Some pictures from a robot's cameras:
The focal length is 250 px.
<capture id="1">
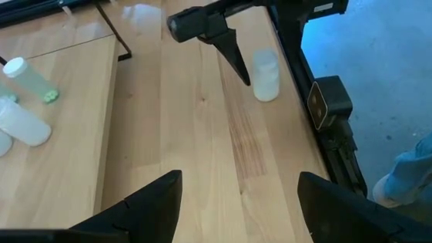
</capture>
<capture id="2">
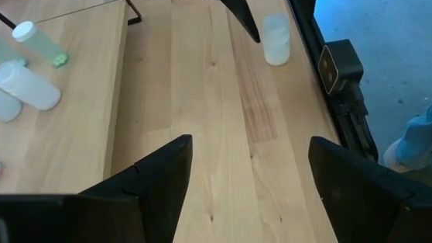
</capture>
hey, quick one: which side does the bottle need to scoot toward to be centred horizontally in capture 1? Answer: right
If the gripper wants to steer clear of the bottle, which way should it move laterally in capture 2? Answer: right
